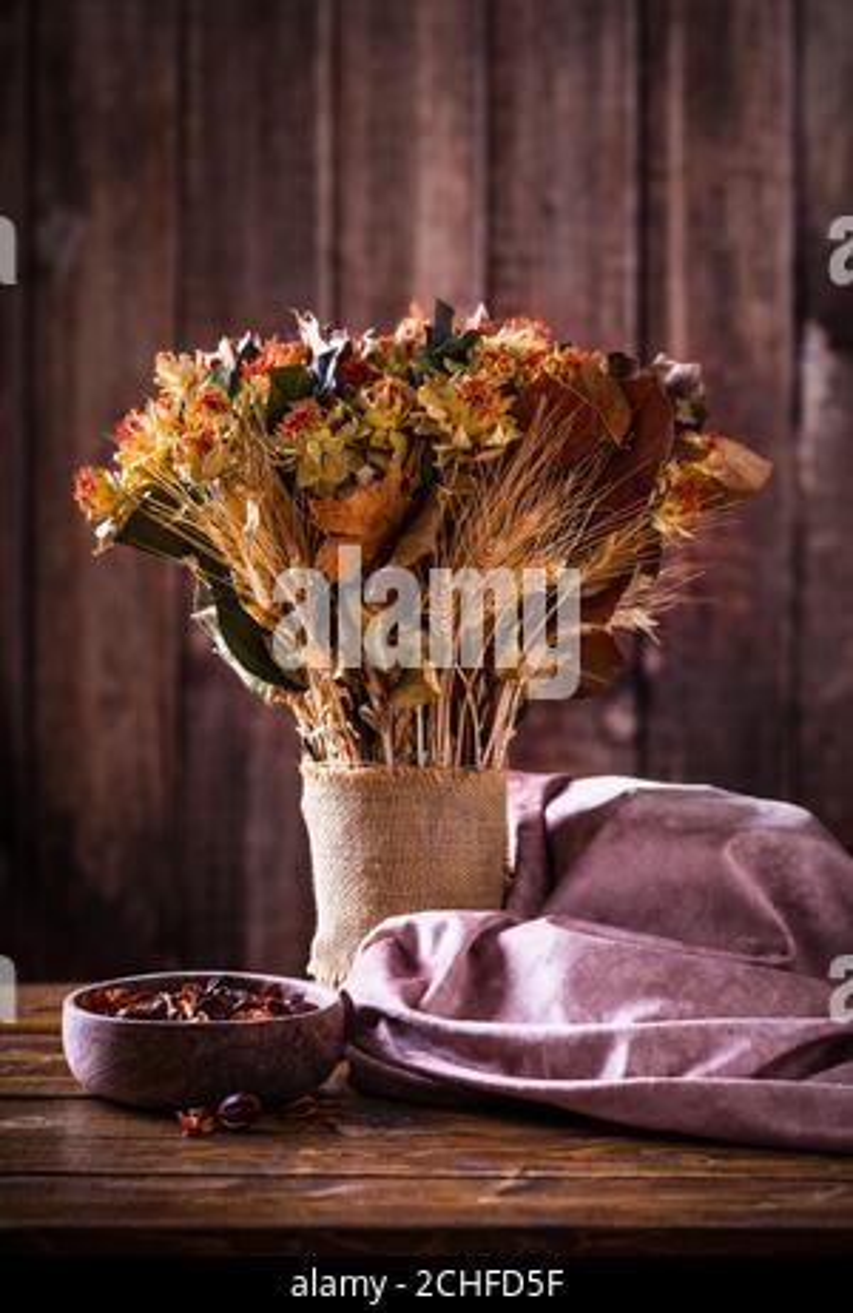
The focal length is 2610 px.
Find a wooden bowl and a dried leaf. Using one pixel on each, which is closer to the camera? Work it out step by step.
Wooden bowl: at (203, 1047), depth ≈ 109.7 cm
Dried leaf: at (638, 447), depth ≈ 125.5 cm
Depths: 109.7 < 125.5
Closer to the camera: wooden bowl
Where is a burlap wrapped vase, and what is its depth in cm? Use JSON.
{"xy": [399, 848], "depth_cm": 126.1}
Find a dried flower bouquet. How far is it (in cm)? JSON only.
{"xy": [413, 507], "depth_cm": 123.4}
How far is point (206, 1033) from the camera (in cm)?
109.6
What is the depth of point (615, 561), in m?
1.29
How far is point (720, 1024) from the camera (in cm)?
110.7
